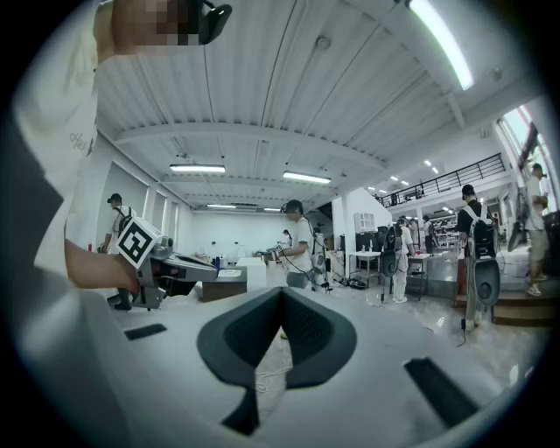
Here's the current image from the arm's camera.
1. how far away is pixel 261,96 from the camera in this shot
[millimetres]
1343 mm
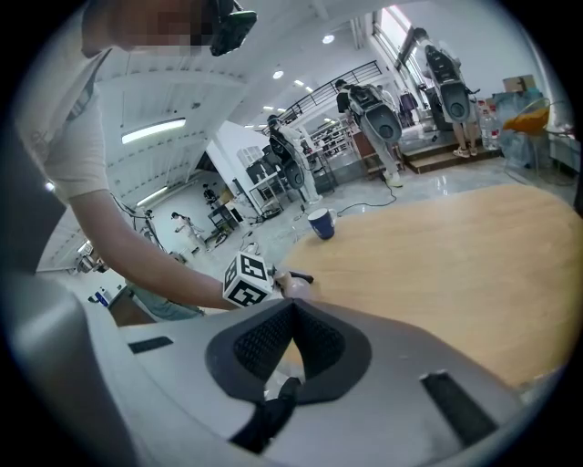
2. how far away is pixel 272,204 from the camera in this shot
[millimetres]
3558 mm
